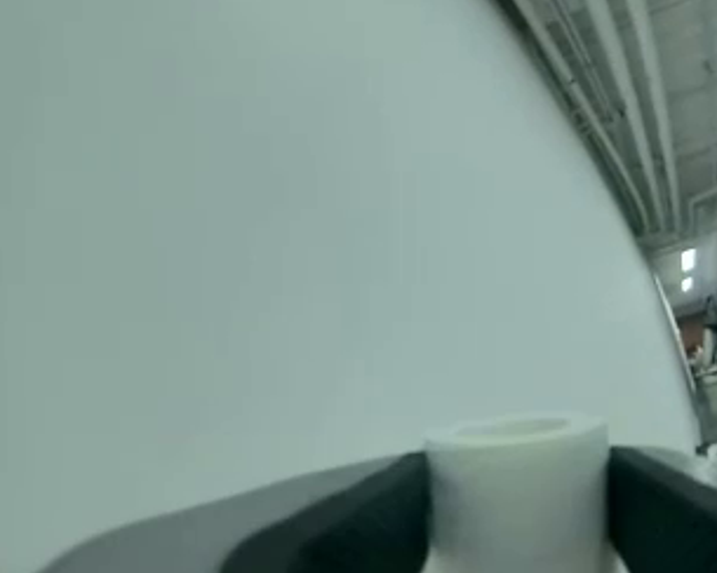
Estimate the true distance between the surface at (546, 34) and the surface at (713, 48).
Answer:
128.9 centimeters
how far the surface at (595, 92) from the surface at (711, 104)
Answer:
112.4 centimeters
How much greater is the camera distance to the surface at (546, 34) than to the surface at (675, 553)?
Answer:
91.6 centimeters
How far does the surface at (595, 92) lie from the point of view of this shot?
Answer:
129.3 centimeters
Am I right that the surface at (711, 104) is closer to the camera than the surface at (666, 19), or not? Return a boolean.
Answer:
False
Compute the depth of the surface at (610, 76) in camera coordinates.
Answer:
119.3 centimeters
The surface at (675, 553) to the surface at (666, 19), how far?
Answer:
216.6 centimeters
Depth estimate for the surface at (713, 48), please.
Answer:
104.0 centimeters
